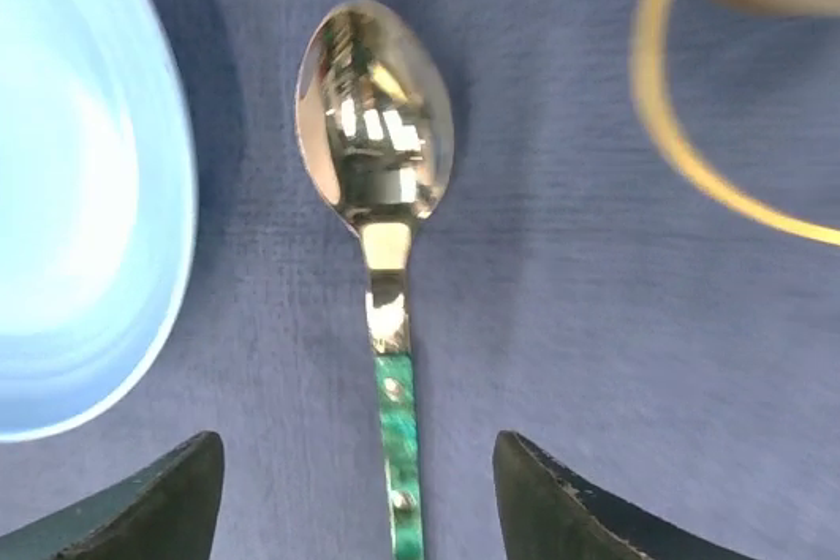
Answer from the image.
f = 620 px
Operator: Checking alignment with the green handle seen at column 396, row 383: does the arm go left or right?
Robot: Right
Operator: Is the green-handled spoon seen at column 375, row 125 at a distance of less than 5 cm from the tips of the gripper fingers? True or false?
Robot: False
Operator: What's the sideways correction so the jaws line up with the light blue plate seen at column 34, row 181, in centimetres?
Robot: Left: 10.5 cm
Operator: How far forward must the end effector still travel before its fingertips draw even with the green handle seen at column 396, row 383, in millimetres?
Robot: 43 mm
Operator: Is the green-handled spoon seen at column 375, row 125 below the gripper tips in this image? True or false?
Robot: False
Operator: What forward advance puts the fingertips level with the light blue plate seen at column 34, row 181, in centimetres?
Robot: 9.1 cm
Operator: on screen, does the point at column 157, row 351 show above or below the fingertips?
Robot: Above
